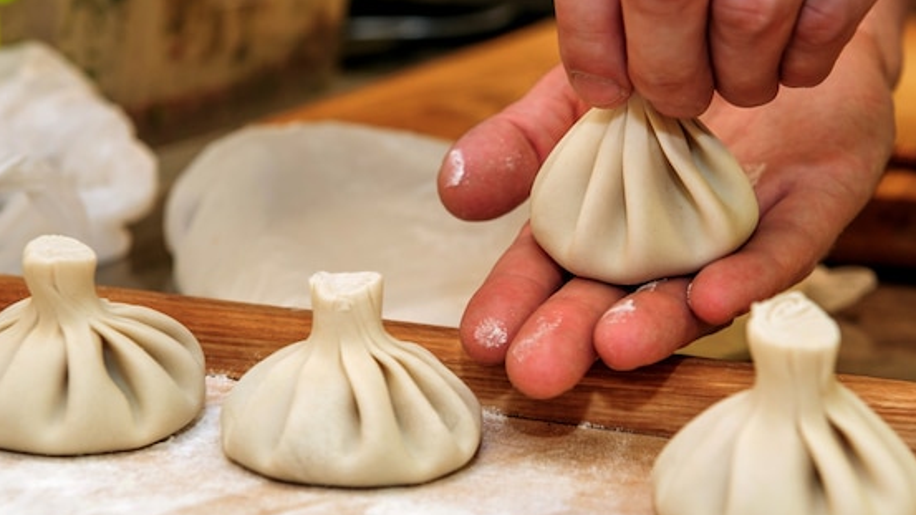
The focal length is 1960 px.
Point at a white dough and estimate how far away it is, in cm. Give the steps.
Position in the image: (327, 219)
Opposite edges: (168, 206), (512, 239)
Size in pixels = √((512 − 168)² + (239 − 206)²) = 346 px
Physical size ≈ 14.2 cm
Depth = focal length × physical size / size in pixels = 1960 × 14.2 / 346 = 80.4 cm
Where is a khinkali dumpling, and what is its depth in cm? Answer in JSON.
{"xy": [792, 461], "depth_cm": 50.8}
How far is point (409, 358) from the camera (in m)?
0.566
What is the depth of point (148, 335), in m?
0.582
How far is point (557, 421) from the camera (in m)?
0.589
